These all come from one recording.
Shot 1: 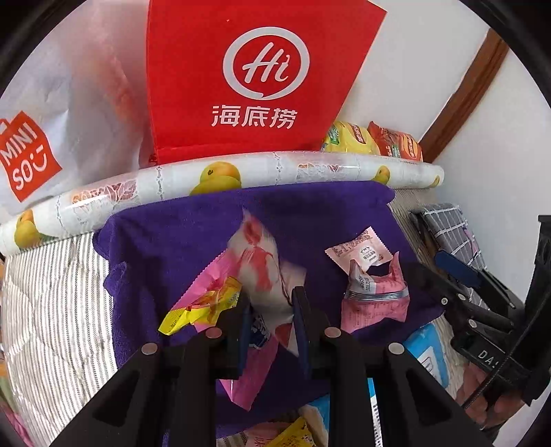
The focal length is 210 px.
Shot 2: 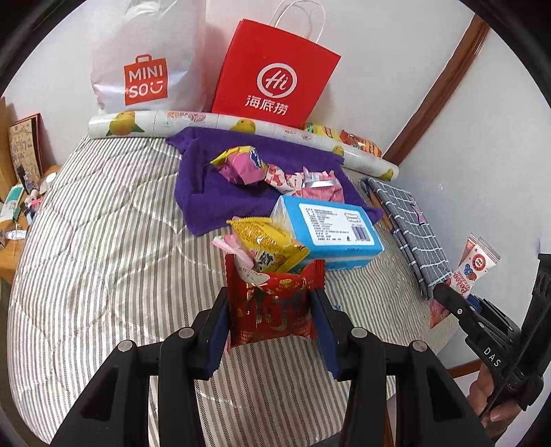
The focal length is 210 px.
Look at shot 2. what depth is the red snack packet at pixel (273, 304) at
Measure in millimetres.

103 millimeters

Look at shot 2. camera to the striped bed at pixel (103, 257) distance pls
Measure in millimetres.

188 millimeters

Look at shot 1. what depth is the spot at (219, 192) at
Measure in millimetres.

204 millimeters

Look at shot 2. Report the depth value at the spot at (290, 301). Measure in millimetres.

105 millimeters

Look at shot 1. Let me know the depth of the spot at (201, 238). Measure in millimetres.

206 millimeters

